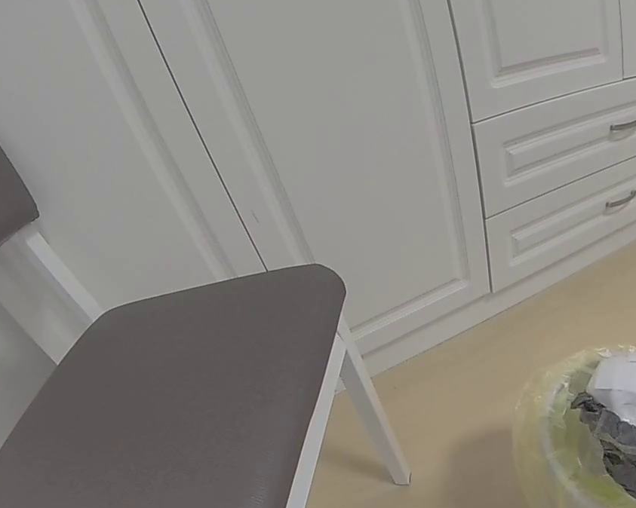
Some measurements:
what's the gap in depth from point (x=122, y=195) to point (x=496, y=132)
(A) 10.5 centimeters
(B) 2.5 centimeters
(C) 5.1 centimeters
A

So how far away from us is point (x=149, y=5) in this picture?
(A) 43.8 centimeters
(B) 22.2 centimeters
A

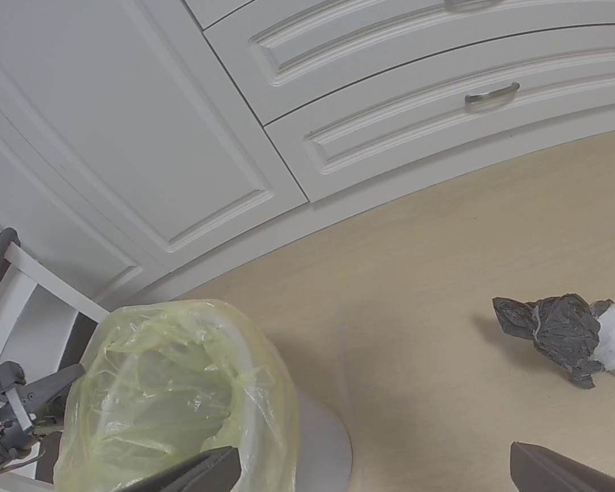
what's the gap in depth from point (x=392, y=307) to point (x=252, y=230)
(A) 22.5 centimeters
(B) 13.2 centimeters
A

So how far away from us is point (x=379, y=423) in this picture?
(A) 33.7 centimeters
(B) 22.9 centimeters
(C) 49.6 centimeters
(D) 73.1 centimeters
A

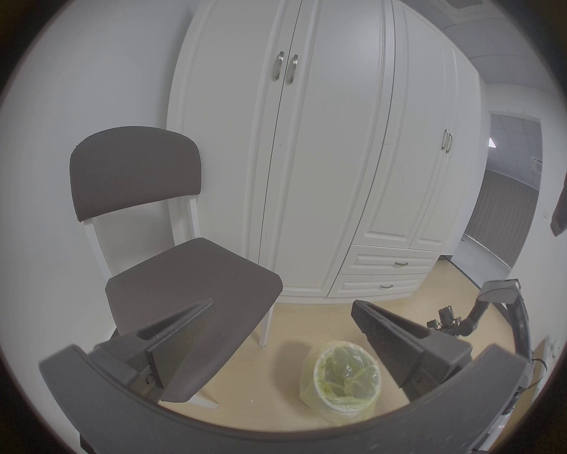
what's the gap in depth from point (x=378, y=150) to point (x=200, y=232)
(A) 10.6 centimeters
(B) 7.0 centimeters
A

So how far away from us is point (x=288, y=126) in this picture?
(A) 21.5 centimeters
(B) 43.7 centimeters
B

